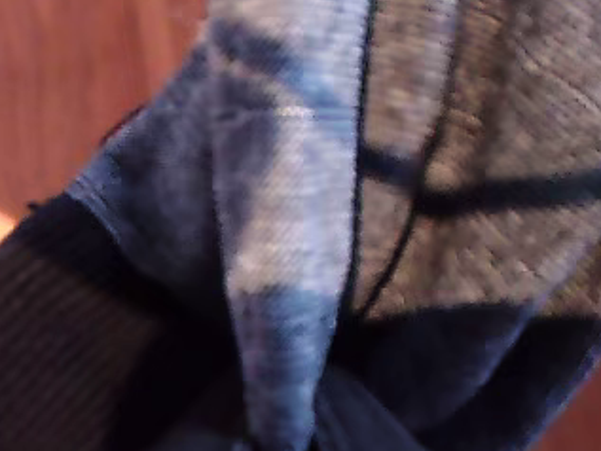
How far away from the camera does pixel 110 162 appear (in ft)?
0.392

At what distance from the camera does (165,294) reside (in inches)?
4.66

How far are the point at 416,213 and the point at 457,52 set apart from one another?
22 millimetres

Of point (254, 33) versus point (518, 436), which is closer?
point (254, 33)

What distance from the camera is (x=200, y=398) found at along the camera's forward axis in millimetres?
111

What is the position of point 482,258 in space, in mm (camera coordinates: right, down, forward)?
(24, 4, 113)

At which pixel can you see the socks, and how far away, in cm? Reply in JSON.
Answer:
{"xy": [490, 93], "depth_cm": 11.0}

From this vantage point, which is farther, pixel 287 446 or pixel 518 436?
pixel 518 436

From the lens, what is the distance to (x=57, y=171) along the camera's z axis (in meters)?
0.148

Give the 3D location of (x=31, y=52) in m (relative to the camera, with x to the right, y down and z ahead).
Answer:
(-0.047, -0.030, 0.147)

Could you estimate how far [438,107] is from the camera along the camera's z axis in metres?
0.112

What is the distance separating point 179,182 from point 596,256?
56mm

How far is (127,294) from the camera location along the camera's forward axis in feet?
0.385

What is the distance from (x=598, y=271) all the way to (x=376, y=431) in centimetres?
3.8

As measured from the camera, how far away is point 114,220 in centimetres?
11.7

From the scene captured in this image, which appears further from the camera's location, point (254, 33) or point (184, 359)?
point (184, 359)

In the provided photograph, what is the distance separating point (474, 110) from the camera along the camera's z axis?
0.111 metres
